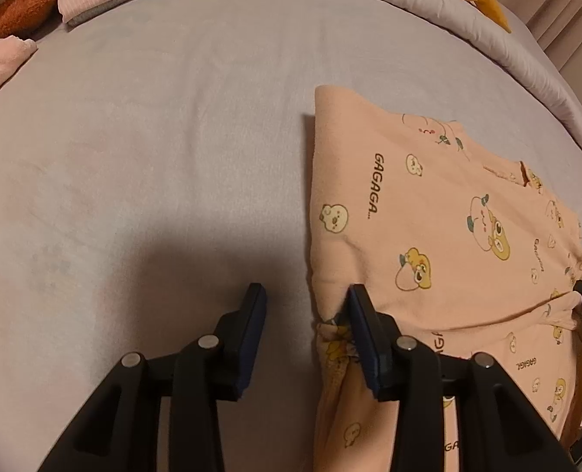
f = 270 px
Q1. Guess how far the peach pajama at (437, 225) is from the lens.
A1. around 0.133m

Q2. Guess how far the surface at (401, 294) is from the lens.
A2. around 0.118m

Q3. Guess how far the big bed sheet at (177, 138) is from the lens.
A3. around 0.134m

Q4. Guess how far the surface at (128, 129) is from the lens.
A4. around 0.130m

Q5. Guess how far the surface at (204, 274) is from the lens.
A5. around 0.113m

